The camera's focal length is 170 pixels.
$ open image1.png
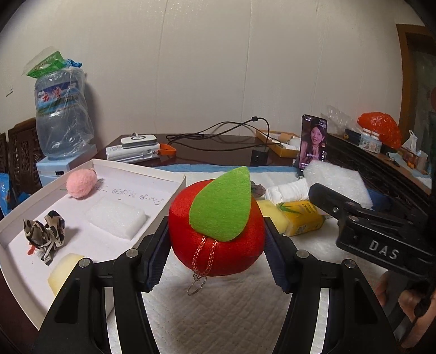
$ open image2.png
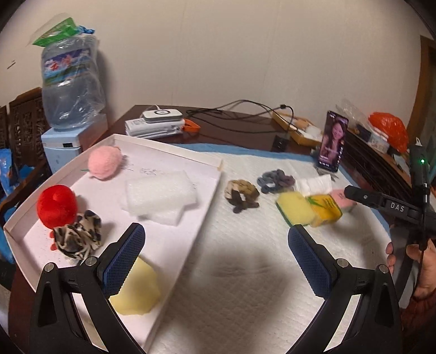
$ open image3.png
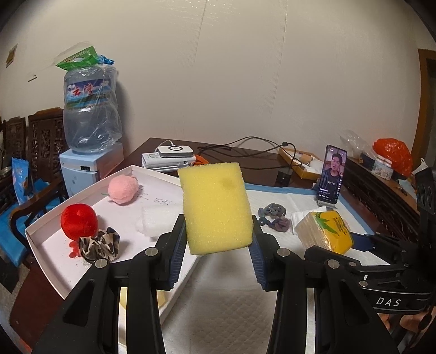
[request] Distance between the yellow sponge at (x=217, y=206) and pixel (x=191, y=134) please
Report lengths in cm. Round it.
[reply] 75 cm.
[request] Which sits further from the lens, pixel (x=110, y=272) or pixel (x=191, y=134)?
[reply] Pixel (x=191, y=134).
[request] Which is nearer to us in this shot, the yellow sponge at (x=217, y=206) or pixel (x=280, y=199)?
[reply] The yellow sponge at (x=217, y=206).
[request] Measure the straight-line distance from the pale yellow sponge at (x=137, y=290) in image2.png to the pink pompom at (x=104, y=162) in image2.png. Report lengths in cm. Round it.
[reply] 21 cm.
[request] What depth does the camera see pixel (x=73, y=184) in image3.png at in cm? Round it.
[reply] 60 cm.
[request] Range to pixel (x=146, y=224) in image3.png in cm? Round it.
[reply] 23 cm.
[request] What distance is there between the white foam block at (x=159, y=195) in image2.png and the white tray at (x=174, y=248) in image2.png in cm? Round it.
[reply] 7 cm.
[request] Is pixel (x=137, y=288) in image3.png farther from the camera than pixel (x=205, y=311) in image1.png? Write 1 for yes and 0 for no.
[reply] 0
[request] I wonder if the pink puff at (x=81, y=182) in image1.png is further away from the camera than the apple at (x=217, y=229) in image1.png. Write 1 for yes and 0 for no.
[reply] 1
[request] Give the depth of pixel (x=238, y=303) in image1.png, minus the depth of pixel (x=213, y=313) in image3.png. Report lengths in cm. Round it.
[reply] -2 cm.
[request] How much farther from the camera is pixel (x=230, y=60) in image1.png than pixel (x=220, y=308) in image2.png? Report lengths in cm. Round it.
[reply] 50 cm.
